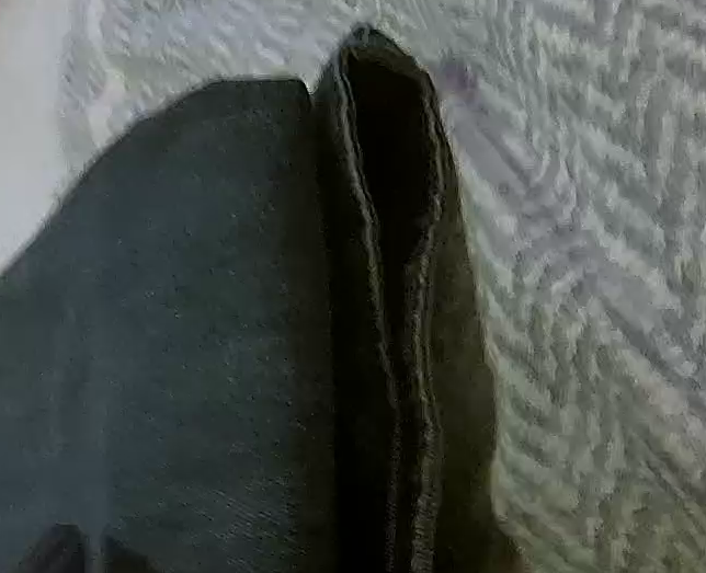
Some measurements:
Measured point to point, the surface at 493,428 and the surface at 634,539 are 0.03 m apart.
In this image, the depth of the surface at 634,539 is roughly 0.11 m.
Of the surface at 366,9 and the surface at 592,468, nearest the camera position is the surface at 592,468.
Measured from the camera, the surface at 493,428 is 0.14 m away.
